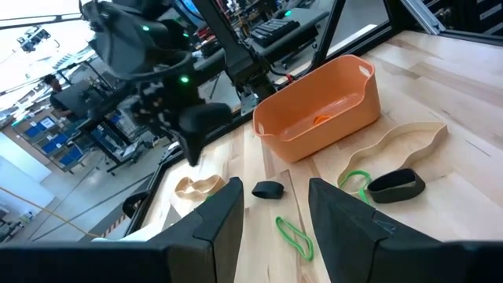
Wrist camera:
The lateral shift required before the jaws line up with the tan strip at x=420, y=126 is 8.2 inches right.
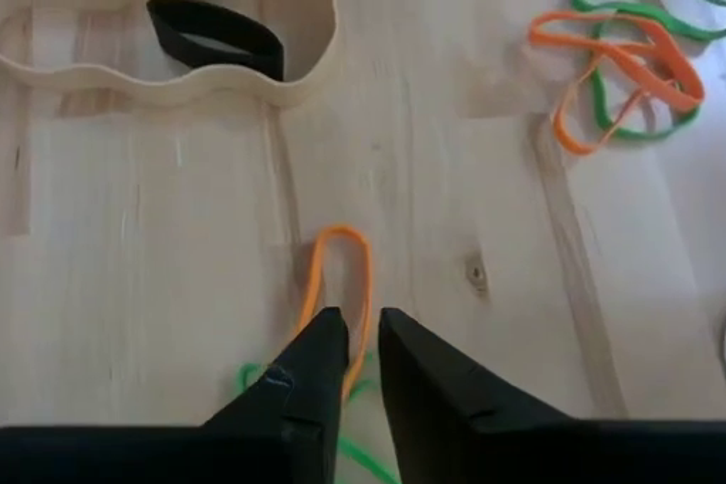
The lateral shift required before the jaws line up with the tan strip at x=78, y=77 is 4.5 inches left.
